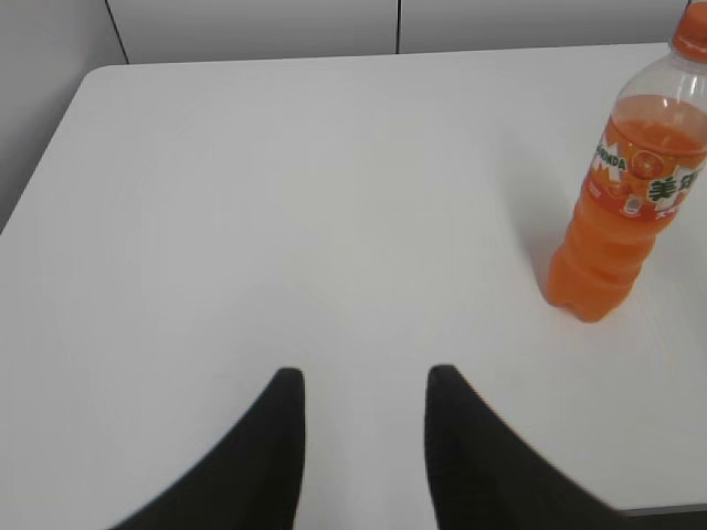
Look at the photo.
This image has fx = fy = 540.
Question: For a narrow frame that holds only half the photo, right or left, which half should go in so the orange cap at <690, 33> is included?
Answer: right

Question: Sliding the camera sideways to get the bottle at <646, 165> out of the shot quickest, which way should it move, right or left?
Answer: left

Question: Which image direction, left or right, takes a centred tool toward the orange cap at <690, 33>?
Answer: right

